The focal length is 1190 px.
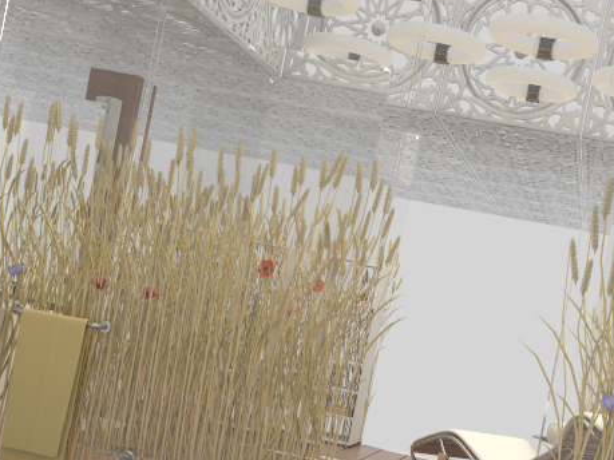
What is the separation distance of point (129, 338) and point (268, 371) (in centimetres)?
60

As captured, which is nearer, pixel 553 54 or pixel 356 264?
pixel 356 264

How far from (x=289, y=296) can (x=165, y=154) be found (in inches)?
31.0

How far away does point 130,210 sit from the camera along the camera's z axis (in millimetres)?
4998

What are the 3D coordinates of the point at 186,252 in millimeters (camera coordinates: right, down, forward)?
(-489, 94, 4924)

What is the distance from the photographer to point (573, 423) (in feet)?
10.8

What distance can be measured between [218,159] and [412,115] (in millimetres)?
5363

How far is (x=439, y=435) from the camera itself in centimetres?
724

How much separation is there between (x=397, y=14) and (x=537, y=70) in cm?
423

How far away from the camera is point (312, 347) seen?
15.6 feet

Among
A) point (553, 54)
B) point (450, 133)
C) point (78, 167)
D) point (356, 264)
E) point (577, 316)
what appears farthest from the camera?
point (450, 133)

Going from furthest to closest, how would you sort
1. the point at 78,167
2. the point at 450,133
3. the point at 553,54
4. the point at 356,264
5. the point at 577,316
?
the point at 450,133 → the point at 553,54 → the point at 78,167 → the point at 356,264 → the point at 577,316

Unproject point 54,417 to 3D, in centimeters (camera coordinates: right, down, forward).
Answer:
(-103, 77, 490)

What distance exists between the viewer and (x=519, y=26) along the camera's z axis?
24.3ft

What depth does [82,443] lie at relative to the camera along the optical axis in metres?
4.72

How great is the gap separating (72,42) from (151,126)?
1.63ft

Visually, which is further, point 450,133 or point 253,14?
point 450,133

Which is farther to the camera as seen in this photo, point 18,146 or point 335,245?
point 18,146

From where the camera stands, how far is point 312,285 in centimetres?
479

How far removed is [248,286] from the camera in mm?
4852

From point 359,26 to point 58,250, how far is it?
61.1 inches

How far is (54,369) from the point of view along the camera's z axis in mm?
4920

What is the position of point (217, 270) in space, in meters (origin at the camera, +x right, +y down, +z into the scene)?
(-0.36, 0.17, 4.89)
